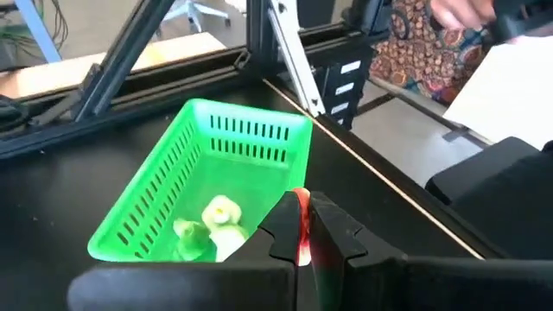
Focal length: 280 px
Query: is point [374, 47] behind point [265, 17] depth-wise
(yes/no)
Result: yes
Query: Point [182, 220] closer than 0.1 m to the lens? (yes/no)
Result: no
Query: Checking: how far is point [182, 220] from point [265, 17] in meters?
Result: 0.255
Query: Let me know how far beyond point [66, 199] point [375, 140] sits along the viewing direction. Answer in meters.
Result: 1.354
